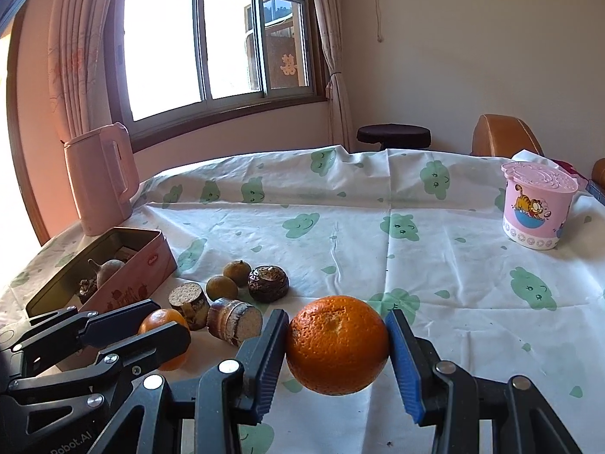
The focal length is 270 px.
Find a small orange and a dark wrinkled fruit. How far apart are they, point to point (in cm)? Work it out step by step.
Small orange: at (337, 340), depth ≈ 9.7 cm
Dark wrinkled fruit: at (268, 282), depth ≈ 21.9 cm
Difference in the image plane ≈ 5.8 cm
Depth difference = 21.9 - 9.7 = 12.2 cm
Distance = √(difference in the image plane² + depth difference²) = √(5.8² + 12.2²) = 13.5 cm
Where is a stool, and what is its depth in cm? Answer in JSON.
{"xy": [392, 136], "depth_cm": 183.4}
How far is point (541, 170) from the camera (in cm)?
25.0
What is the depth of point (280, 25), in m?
1.560
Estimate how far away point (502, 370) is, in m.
0.143
